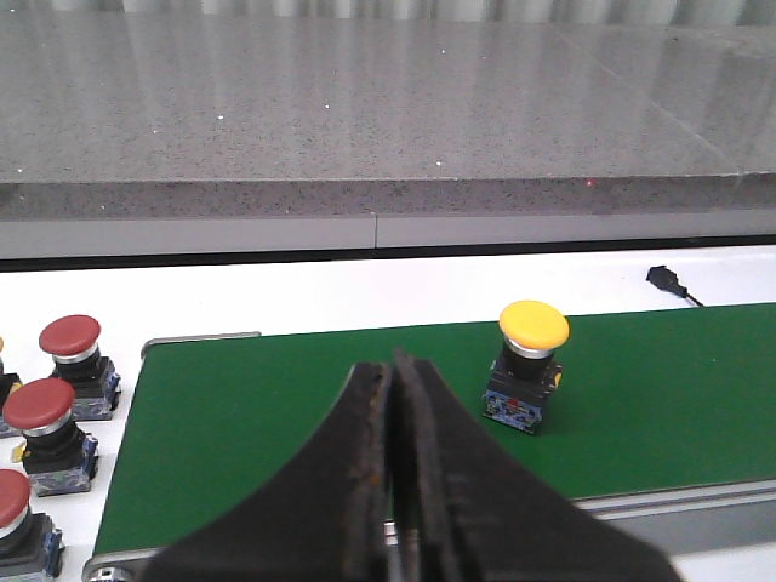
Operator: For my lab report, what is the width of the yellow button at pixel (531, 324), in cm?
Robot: Around 3.7 centimetres across.
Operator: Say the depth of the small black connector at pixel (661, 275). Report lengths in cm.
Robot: The depth is 60.1 centimetres.
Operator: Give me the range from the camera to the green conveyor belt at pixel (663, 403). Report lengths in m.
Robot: I'd estimate 0.380 metres.
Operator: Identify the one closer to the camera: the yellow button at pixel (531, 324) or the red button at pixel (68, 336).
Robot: The yellow button is closer.
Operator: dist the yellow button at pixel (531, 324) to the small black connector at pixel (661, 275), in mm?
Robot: About 334 millimetres.
